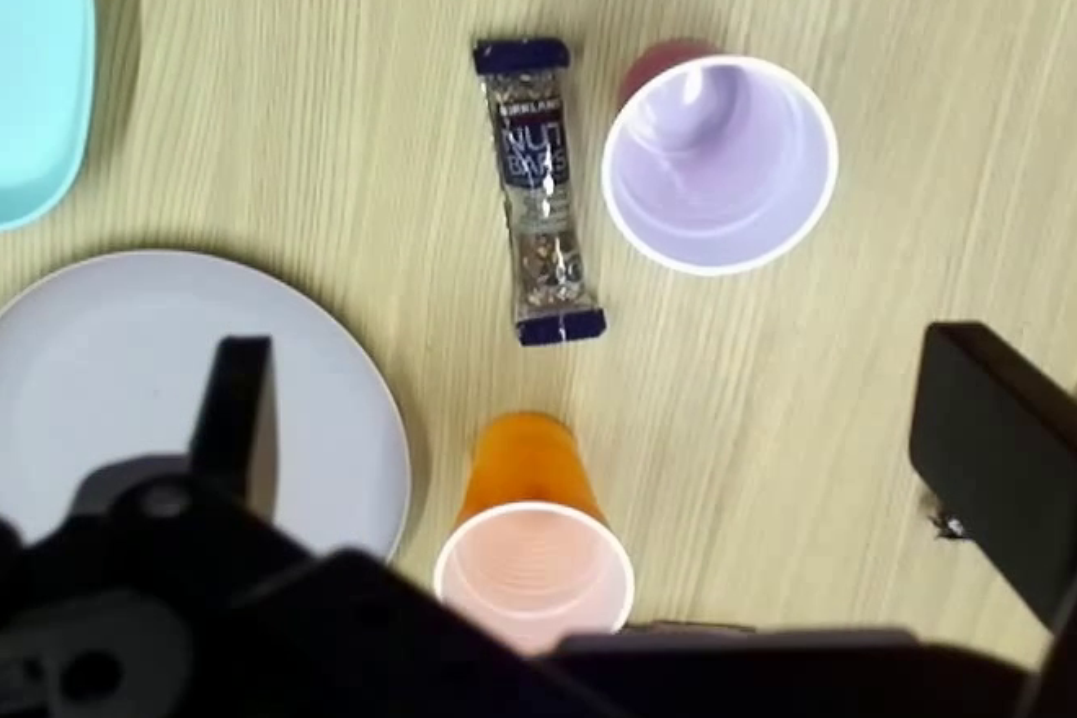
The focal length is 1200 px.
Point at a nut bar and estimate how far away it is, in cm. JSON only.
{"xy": [539, 191], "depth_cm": 59.5}
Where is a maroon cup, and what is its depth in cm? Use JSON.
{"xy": [720, 167], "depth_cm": 55.6}
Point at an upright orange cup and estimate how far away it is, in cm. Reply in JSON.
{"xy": [524, 558], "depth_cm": 64.5}
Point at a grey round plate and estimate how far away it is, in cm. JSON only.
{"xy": [84, 369], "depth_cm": 67.7}
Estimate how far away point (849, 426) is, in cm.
63.8
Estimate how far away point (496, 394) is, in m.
0.66
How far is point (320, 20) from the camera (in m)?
0.60
